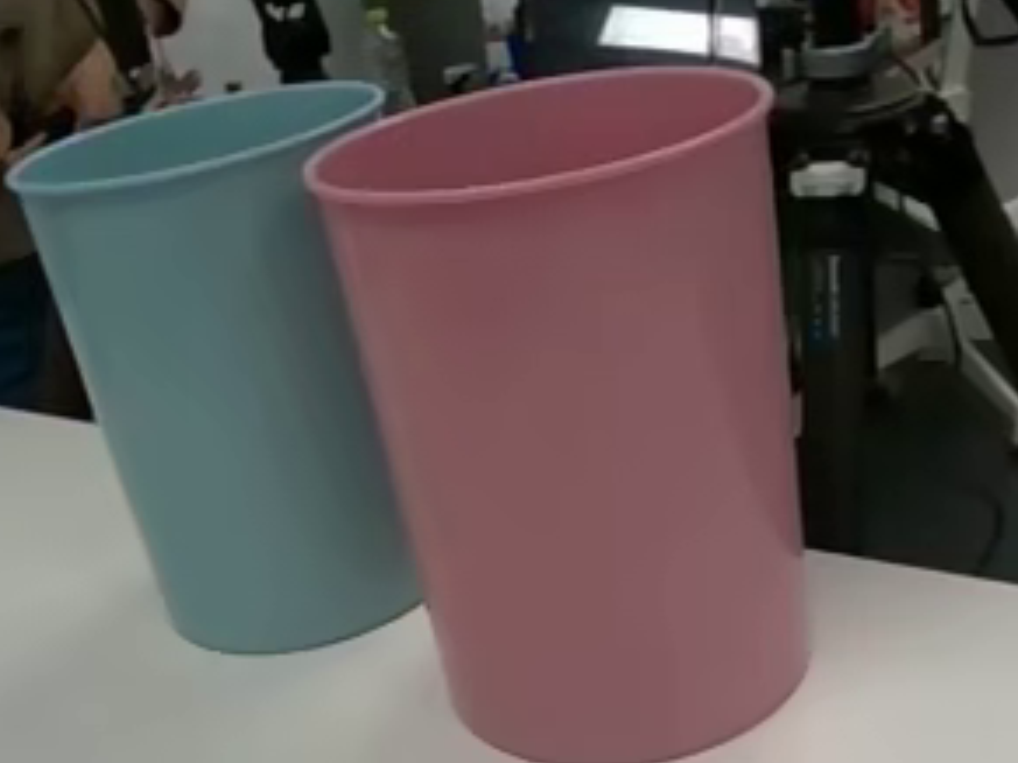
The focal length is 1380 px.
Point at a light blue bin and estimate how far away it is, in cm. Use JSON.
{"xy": [215, 358], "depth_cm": 55.0}
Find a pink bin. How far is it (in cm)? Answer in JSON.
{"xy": [578, 414], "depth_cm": 43.8}
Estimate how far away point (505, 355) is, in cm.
43.2
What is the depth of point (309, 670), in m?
0.59
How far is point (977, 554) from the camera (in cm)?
196.3
